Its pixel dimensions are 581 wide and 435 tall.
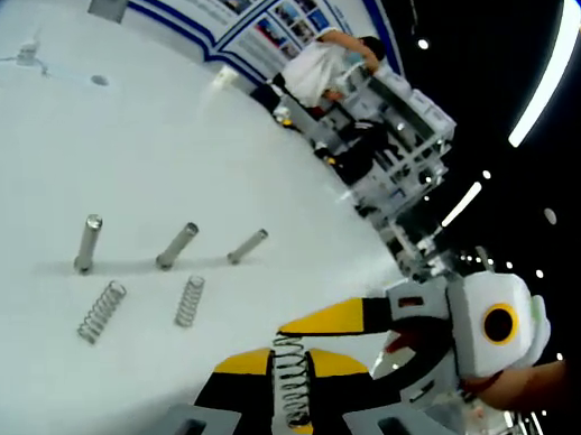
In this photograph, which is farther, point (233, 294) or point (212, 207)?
point (212, 207)

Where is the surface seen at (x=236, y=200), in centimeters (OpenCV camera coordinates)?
(-8.7, -2.9, 37.6)

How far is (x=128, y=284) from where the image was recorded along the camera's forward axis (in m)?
0.156

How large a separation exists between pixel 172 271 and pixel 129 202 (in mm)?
87

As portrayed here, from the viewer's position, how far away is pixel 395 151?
86.66 inches

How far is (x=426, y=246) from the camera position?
5.555 meters

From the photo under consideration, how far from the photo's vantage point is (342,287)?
19.40 inches

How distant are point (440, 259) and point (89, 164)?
688.6 cm

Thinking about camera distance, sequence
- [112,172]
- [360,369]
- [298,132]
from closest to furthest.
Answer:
[360,369] → [112,172] → [298,132]

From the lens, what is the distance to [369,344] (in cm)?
42.1

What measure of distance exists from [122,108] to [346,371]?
1.365 ft

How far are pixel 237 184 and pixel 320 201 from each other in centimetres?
43.7

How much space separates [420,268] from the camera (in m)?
5.644

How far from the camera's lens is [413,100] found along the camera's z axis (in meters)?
2.111

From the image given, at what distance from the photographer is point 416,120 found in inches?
84.28

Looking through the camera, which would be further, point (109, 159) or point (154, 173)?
point (154, 173)

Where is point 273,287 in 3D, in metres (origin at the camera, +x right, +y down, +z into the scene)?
(-0.023, 0.093, 0.307)

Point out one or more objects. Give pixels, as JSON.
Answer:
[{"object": "held spring", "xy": [292, 380]}]
